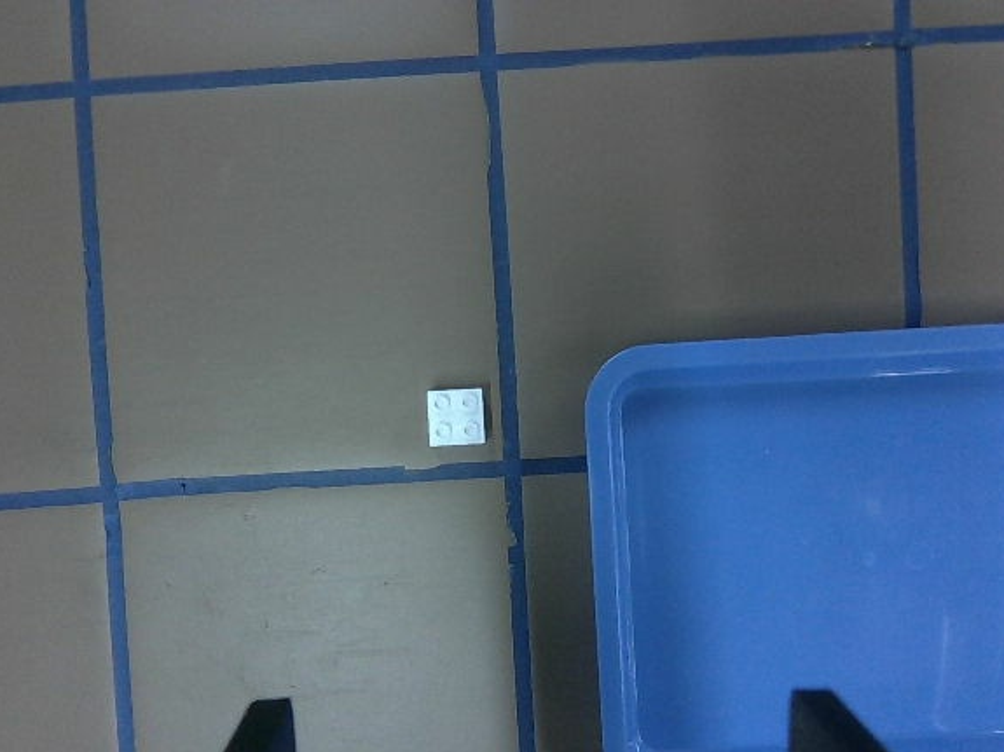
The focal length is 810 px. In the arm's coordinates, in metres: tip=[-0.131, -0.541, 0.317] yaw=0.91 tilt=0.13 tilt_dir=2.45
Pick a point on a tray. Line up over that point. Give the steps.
Tray: at (811, 498)
Spot straight below the gripper: (497, 529)
Error right in the picture ≈ 0.186 m
Error up in the picture ≈ 0.014 m
Picture right, in the arm's axes = (cos(yaw), sin(yaw)) = (cos(0.91), sin(0.91)) = (0.614, 0.790)
Picture up, in the arm's axes = (-sin(yaw), cos(yaw)) = (-0.790, 0.614)
Move = error right × picture right + error up × picture up = 0.186 × (0.614, 0.790) + 0.014 × (-0.790, 0.614) = (0.103, 0.156) m
Goal = tip + move = (-0.131, -0.541) + (0.103, 0.156) = (-0.028, -0.385) m
Distance to move = √(0.103² + 0.156²) = 0.187 m
Already lined up (within 0.02 m)? 0.187 ≥ 0.02, so no
